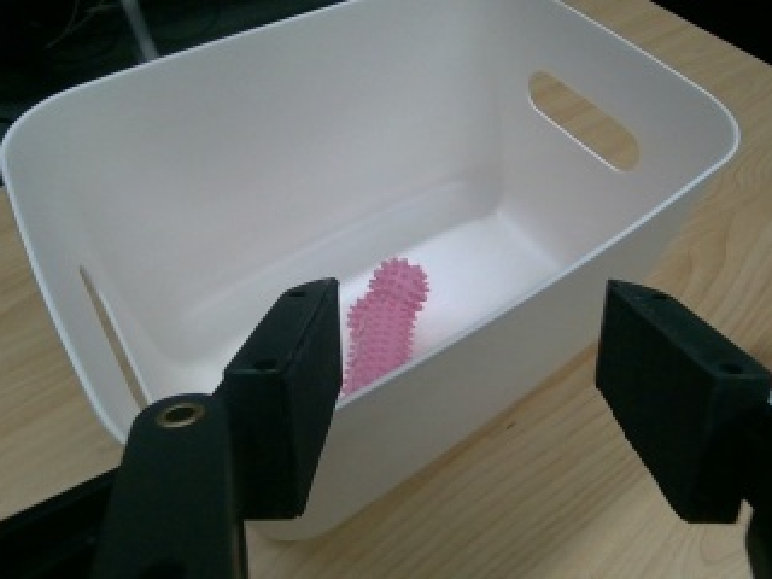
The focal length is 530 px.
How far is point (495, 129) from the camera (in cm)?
34.5
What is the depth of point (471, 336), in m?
0.155
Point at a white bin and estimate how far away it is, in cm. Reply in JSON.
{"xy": [331, 143], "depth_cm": 31.4}
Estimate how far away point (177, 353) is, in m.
0.298
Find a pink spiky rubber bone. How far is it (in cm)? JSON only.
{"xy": [382, 312], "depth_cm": 26.6}
